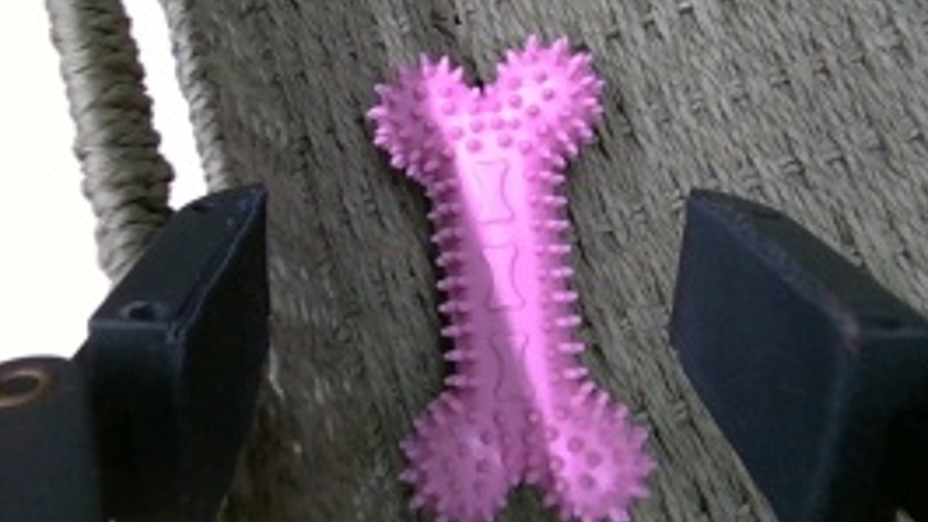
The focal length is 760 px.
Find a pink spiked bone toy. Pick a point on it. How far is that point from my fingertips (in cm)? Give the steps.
Where the fingertips would meet: at (458, 226), depth ≈ 11.2 cm
Pink spiked bone toy: at (513, 289), depth ≈ 17.8 cm
Ahead = object depth - fingertip depth = 17.8 - 11.2 = 6.6 cm
Right of the fingertips ≈ 1.8 cm
Down from the fingertips ≈ 1.9 cm
Total distance = sqrt(ahead^2 + right^2 + down^2) = sqrt(6.6^2 + 1.8^2 + 1.9^2) = 7.1 cm
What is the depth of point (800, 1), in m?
0.205
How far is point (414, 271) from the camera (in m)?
0.209
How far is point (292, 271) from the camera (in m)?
0.184
